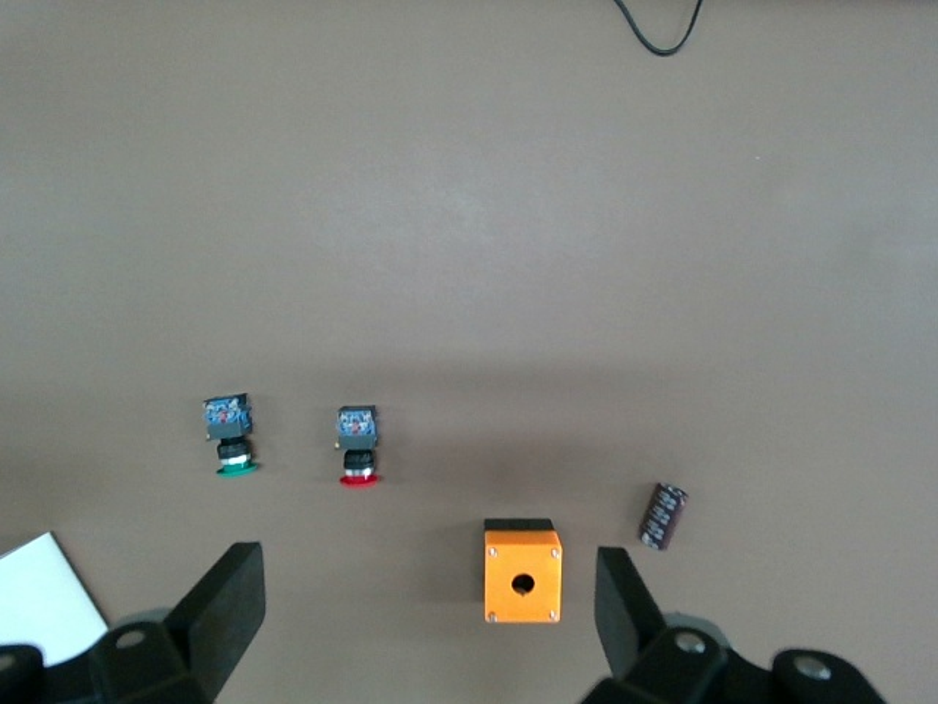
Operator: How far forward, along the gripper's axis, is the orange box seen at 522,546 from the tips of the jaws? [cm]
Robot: 35.5 centimeters
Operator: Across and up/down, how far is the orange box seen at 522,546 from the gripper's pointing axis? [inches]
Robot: right: 2.4 inches, down: 6.5 inches
